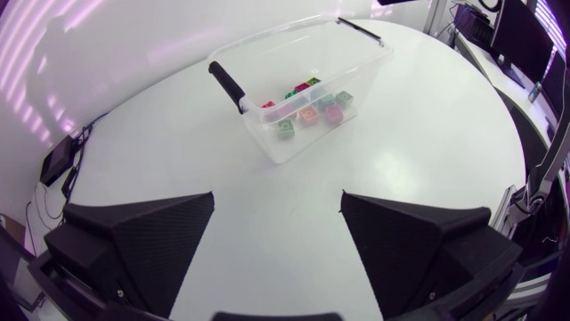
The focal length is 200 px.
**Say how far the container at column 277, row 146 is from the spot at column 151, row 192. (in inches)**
11.5 in

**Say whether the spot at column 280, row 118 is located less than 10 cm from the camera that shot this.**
no

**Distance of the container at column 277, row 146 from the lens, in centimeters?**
31.9 cm

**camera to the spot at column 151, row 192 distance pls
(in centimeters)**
36.8 cm

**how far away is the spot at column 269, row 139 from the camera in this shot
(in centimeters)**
28.5 cm

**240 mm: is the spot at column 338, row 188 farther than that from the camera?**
yes

